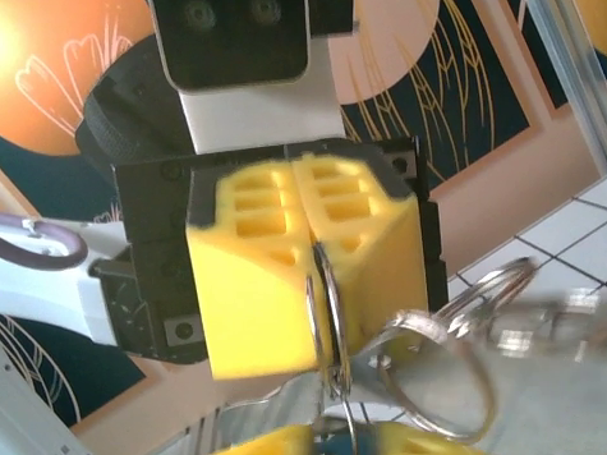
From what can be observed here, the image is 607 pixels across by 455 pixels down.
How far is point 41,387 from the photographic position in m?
0.771

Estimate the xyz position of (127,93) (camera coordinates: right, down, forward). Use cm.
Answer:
(-7.4, -5.6, 22.2)

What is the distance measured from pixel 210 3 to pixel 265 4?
15 mm

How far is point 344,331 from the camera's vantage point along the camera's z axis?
0.276 ft

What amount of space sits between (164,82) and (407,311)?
168 mm

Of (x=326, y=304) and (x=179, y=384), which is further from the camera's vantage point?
(x=179, y=384)

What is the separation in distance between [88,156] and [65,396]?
65.4 centimetres

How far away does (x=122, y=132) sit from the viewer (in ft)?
0.748

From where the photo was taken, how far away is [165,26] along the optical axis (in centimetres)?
14.1

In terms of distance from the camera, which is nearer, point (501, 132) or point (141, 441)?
point (501, 132)

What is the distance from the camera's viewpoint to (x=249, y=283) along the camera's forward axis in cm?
9.6

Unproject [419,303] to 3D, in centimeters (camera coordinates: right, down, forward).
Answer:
(2.5, 1.6, 10.7)

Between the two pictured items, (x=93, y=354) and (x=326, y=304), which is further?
(x=93, y=354)

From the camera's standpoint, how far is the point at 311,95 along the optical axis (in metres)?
0.165

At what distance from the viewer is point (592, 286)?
530 millimetres

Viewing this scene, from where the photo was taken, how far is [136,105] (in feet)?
0.733

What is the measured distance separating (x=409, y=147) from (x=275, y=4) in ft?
0.211

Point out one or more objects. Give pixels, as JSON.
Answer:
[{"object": "round split rings", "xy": [437, 375]}, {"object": "keyring", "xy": [332, 336]}]
